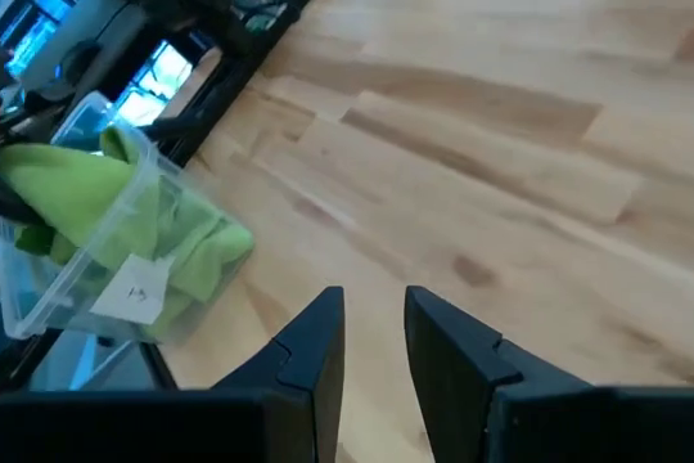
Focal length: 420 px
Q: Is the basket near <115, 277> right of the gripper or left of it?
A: Left!
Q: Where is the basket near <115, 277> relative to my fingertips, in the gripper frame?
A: Left 0.198 meters, down 0.100 meters and forward 0.214 meters.
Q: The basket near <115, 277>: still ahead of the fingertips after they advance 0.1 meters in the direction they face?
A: Yes.
